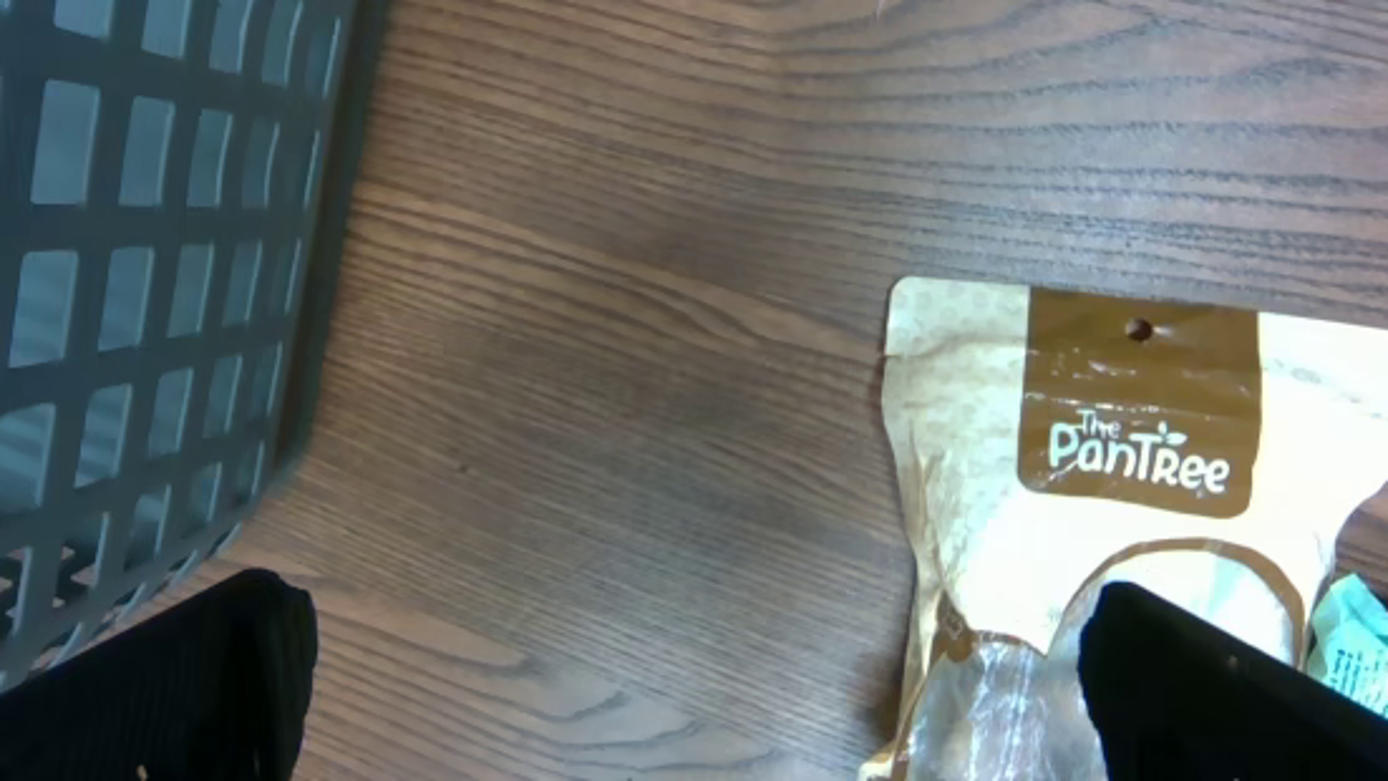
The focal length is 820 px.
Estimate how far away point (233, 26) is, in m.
0.209
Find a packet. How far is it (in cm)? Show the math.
Position in the image: (1147, 442)
Edges: (907, 530), (1334, 555)
Size in pixels = sqrt((1334 - 907)**2 + (555 - 530)**2) = 428 px
Physical size ~ 13.2 cm
Depth = focal length * physical size / size in pixels = 820 * 13.2 / 428 = 25.3 cm
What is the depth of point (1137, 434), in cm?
24.7
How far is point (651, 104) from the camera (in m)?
0.290
